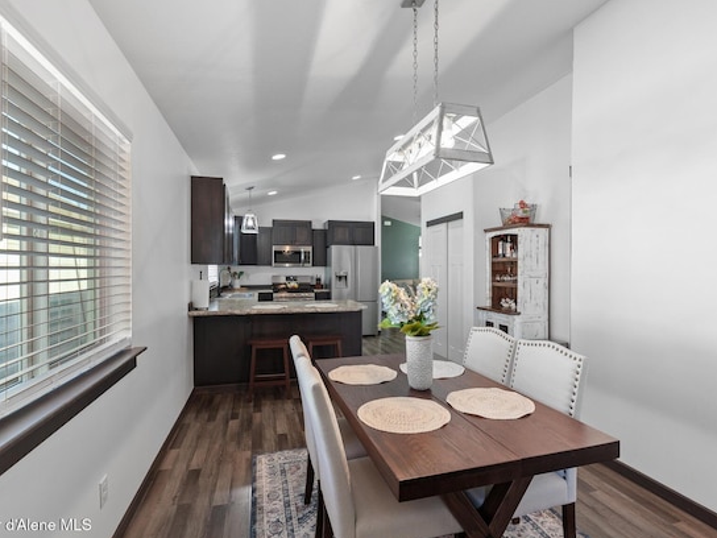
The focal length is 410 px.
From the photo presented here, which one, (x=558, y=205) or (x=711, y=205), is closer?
(x=711, y=205)

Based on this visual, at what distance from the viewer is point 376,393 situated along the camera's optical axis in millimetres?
1951

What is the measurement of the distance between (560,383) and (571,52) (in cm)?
252

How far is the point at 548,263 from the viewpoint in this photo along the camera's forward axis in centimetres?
368

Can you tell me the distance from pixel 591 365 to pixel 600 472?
66 centimetres

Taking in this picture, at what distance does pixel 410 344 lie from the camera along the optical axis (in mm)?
1975

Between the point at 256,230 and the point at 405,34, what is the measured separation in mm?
4299

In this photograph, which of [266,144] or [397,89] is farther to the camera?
[266,144]

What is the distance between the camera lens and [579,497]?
7.37 ft

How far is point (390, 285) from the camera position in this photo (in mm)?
1969

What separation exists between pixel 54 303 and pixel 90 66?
3.31 feet

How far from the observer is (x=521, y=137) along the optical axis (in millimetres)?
4083

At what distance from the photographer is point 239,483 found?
253cm

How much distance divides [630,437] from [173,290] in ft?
11.0

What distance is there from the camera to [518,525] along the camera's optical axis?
6.71ft

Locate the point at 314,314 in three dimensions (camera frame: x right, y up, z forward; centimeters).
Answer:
(-50, -52, 476)

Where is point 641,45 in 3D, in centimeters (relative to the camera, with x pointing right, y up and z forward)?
(165, 130, 230)

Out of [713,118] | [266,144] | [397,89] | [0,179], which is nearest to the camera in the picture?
[0,179]

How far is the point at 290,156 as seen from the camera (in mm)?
5021

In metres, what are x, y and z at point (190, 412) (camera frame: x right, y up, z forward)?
(-1.52, -1.30, 3.81)

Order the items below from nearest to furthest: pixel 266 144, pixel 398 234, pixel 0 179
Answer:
pixel 0 179
pixel 266 144
pixel 398 234

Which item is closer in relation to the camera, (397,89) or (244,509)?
(244,509)

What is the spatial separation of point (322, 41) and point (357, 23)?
0.24m
